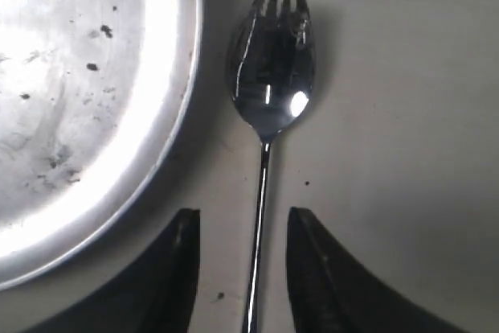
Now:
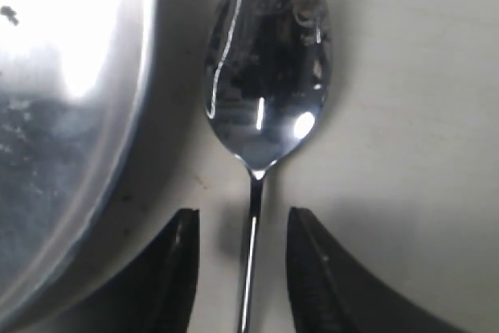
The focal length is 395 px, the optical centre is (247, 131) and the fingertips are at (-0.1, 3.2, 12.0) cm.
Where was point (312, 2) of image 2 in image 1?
[300, 21]
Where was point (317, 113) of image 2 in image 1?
[307, 95]
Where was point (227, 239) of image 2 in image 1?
[245, 188]
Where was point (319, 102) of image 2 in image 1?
[308, 88]
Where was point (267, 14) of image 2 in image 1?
[272, 30]
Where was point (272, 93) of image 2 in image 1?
[276, 82]
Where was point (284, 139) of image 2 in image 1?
[285, 114]
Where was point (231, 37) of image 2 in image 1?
[249, 44]
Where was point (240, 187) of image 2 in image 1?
[254, 150]
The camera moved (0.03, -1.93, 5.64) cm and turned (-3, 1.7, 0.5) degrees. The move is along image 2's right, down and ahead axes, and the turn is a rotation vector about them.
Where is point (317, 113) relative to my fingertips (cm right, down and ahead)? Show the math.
In image 1: (307, 95)
Lens distortion: small
Corrected for the turn = (307, 95) rotated by (3, -1.7, -0.5) degrees = (295, 74)
Shift in y = 74 - 113 = -39 px
Pixels from centre = 74 - 131 = -57 px
Depth = (focal length · move down - pixels from centre · move ahead) / shift = (395 · (-1.93) - (-57) · 5.64) / (-39) = (-762.35 - (-321.48)) / (-39) = -440.87 / (-39) = 11.3 cm
Right of the camera = (x - centre x) · depth / focal length = (317 - 247) · 11.3 / 395 = 2.0 cm
Down from the camera = (y - centre y) · depth / focal length = (113 - 131) · 11.3 / 395 = -0.5 cm
From the fingertips = (right, down, depth) - fingertips = (2.0, -0.5, 11.3) - (-0.1, 3.2, 12.0) = (2.1, -3.7, -0.7) cm
Would closing now pinch that exact spot? no
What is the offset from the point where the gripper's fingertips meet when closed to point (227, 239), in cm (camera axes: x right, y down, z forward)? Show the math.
In image 1: (245, 188)
Lens distortion: small
Corrected for the turn = (245, 188) rotated by (3, -1.7, -0.5) degrees = (234, 167)
Shift in y = 167 - 239 = -72 px
Pixels from centre = 167 - 131 = 36 px
Depth = (focal length · move down - pixels from centre · move ahead) / shift = (395 · (-1.93) - 36 · 5.64) / (-72) = (-762.35 - 203.04) / (-72) = -965.39 / (-72) = 13.4 cm
Right of the camera = (x - centre x) · depth / focal length = (227 - 247) · 13.4 / 395 = -0.7 cm
Down from the camera = (y - centre y) · depth / focal length = (239 - 131) · 13.4 / 395 = 3.7 cm
From the fingertips = (right, down, depth) - fingertips = (-0.7, 3.7, 13.4) - (-0.1, 3.2, 12.0) = (-0.6, 0.5, 1.4) cm
Would closing now pinch that exact spot? maybe
